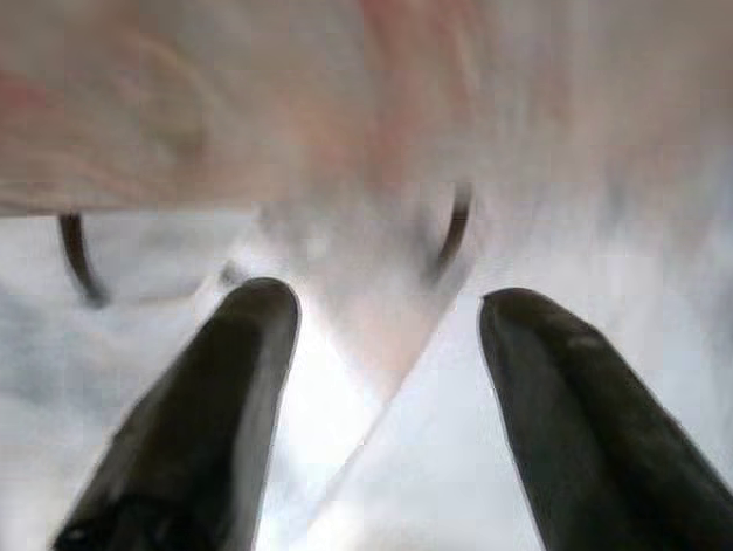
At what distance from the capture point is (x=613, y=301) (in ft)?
2.583

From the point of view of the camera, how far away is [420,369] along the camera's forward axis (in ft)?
2.359

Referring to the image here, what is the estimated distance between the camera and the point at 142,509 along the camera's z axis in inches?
2.37

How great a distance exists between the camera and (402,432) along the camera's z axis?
705 millimetres

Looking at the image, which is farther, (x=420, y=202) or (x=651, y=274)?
(x=651, y=274)

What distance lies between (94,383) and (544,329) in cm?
66.6

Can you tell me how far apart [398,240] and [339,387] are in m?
0.233

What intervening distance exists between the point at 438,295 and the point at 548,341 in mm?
652

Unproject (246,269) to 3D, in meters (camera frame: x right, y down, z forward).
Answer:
(-0.172, -0.008, 0.673)

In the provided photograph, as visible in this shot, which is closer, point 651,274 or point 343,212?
point 343,212

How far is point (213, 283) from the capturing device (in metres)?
0.660

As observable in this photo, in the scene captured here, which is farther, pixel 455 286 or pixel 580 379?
pixel 455 286

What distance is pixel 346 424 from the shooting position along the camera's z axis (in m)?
0.687

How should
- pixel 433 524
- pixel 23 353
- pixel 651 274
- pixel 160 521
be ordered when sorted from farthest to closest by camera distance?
pixel 651 274 > pixel 433 524 > pixel 23 353 > pixel 160 521

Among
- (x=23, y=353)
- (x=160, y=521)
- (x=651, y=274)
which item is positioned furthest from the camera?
(x=651, y=274)

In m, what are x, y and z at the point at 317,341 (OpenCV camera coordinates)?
(-0.072, 0.095, 0.686)

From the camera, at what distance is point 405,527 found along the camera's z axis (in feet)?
2.285

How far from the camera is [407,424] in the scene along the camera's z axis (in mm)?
708

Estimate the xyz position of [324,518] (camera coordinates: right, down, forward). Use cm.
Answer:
(-6.0, 34.3, 66.9)

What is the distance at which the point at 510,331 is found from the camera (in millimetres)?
90

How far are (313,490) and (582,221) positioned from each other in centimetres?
57.9

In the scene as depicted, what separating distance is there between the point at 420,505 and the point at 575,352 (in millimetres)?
713

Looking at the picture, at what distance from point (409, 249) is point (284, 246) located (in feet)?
0.615
